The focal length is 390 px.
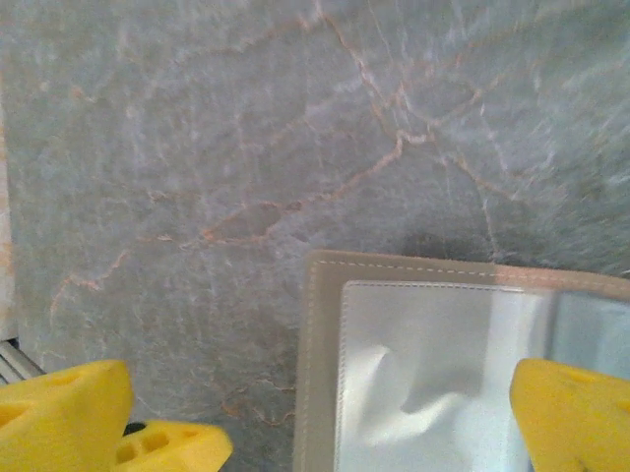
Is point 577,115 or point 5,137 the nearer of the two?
point 577,115

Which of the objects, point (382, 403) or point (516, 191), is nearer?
point (516, 191)

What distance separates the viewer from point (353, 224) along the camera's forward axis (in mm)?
159

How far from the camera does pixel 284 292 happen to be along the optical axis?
185 mm

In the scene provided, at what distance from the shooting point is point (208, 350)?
22.7cm

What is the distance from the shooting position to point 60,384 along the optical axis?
0.257ft

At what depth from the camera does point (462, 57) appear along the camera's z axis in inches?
5.03

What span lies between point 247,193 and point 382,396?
11.3 centimetres

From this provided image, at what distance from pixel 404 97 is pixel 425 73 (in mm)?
11

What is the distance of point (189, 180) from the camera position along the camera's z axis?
22.0 cm

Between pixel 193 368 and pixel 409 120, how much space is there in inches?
7.62

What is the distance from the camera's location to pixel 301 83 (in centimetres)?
16.8

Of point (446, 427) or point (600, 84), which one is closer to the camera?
point (600, 84)

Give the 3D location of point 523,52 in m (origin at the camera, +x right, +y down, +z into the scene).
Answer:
(0.063, -0.055, 0.117)

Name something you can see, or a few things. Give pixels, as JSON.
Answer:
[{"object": "clear plastic pocket", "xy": [433, 374]}]

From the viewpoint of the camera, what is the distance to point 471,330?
5.10 inches

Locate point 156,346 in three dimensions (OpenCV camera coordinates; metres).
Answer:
(-0.111, 0.078, 0.261)

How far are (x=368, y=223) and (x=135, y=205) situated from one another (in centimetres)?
17.8
